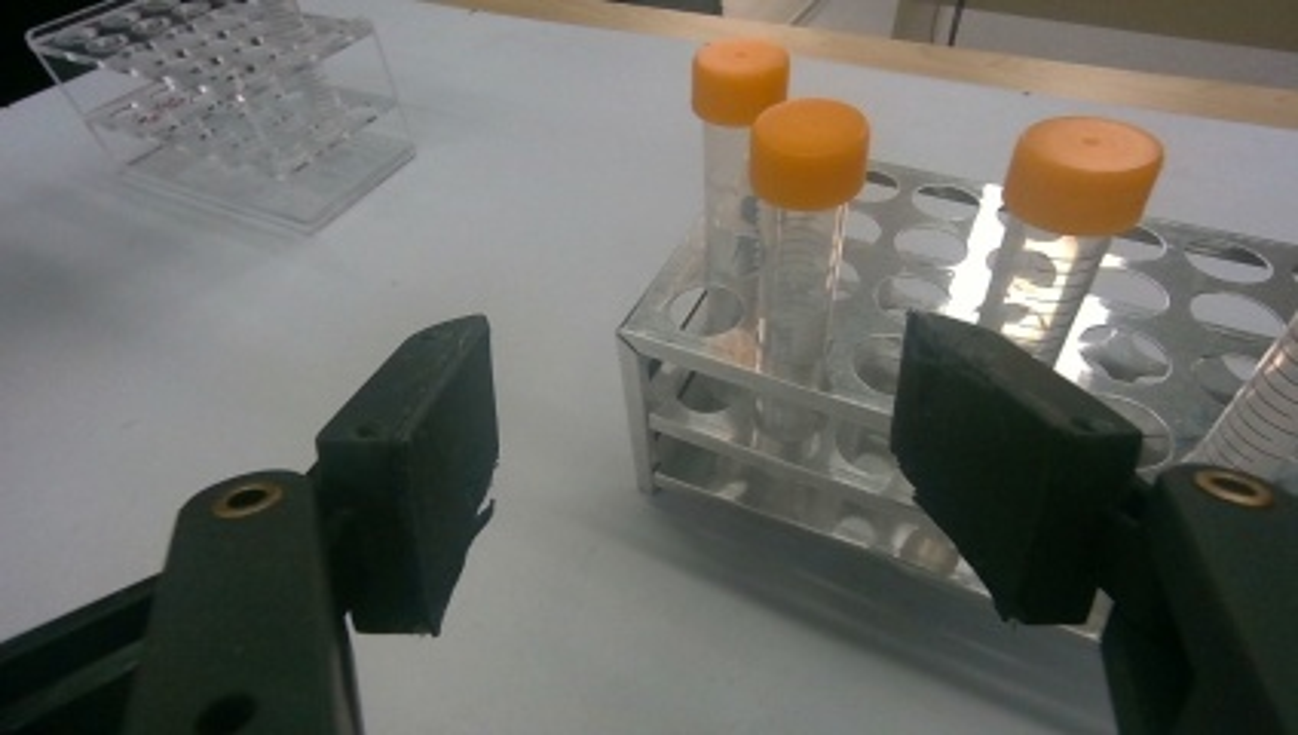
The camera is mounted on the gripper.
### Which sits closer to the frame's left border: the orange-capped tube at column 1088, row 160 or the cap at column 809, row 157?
the cap

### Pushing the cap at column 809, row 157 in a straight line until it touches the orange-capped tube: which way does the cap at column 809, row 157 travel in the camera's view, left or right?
right

